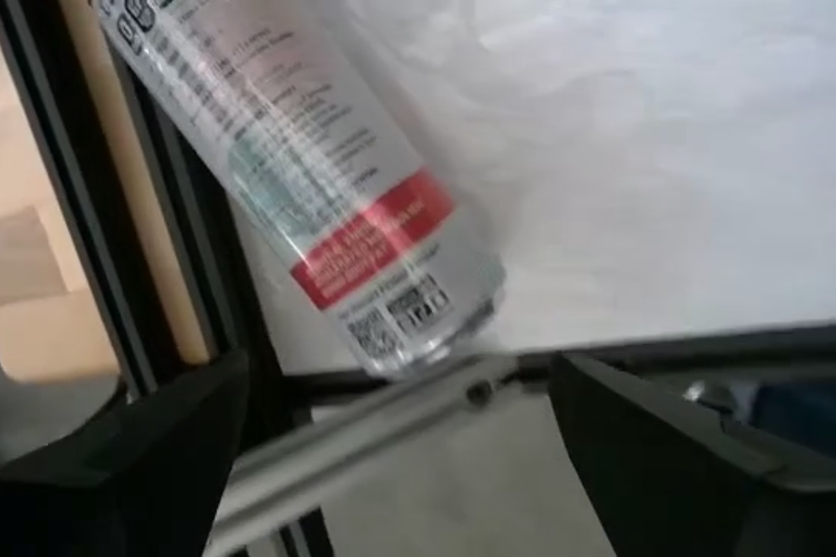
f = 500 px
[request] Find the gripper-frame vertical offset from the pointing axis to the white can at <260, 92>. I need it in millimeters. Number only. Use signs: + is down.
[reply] -58
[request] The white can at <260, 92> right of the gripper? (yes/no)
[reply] No
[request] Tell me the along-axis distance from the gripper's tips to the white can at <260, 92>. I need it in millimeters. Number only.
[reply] 73
